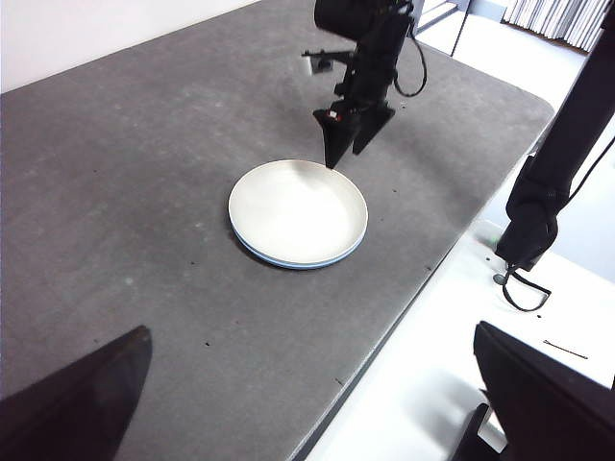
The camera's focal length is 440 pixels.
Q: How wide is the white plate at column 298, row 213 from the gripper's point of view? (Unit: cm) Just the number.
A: 20.1
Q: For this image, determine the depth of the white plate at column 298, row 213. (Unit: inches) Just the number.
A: 25.8
